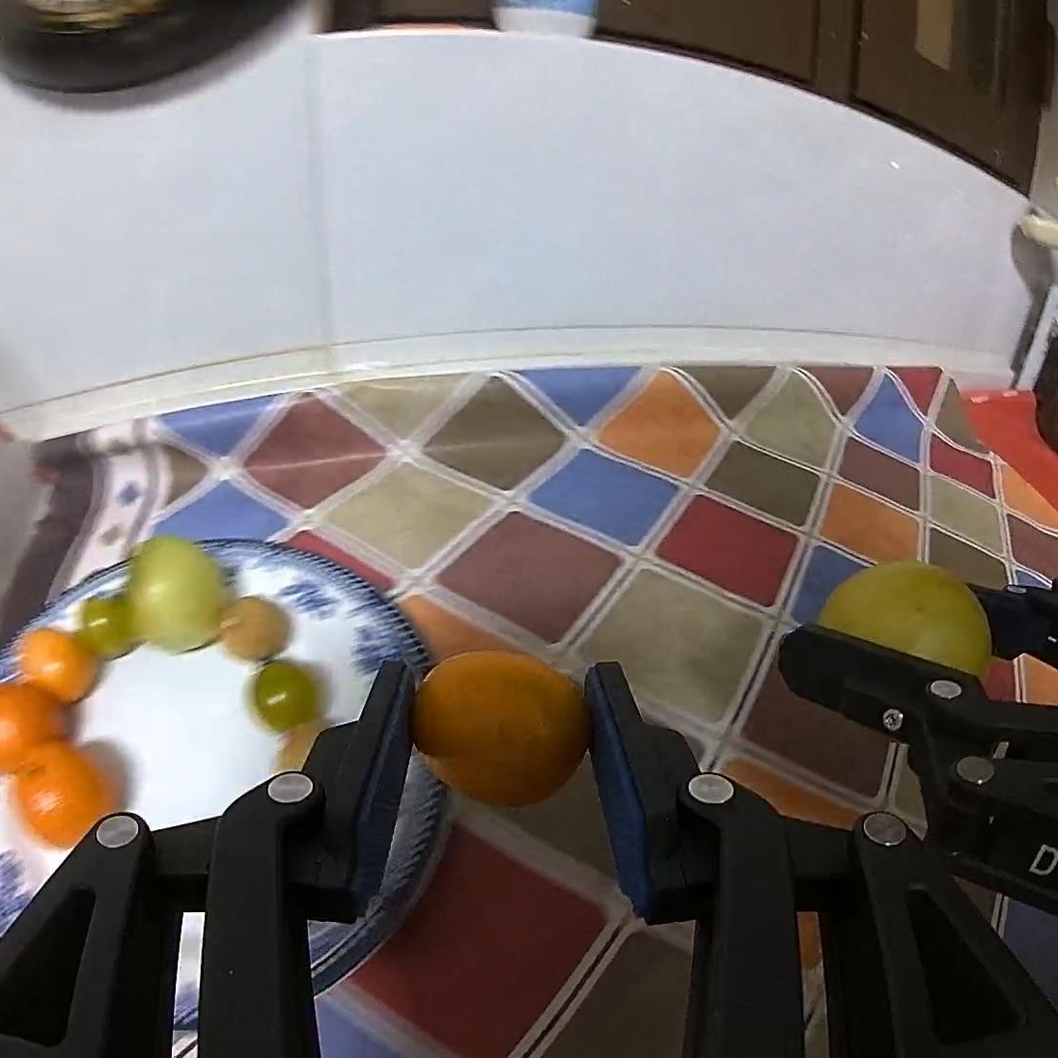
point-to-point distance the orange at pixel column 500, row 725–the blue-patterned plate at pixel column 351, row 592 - 15.8 cm
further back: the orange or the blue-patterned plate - the blue-patterned plate
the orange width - 3.5 cm
